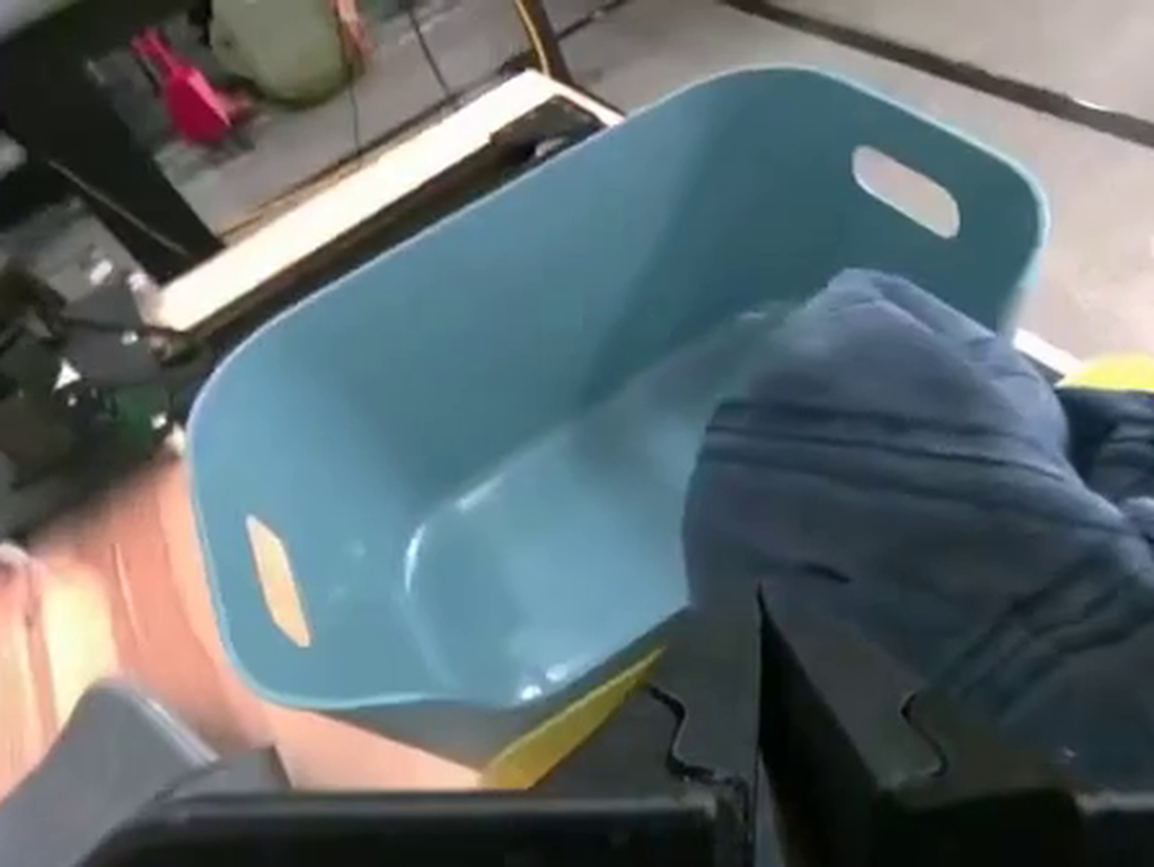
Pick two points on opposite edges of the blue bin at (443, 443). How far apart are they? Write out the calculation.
True span: about 27.8 cm
Edge pixels: (229, 654), (950, 133)
Apparent span = sqrt((950 - 229)^2 + (654 - 133)^2) = 890 px
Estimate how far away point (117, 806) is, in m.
0.321
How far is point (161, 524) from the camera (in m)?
0.458
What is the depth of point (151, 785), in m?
0.309
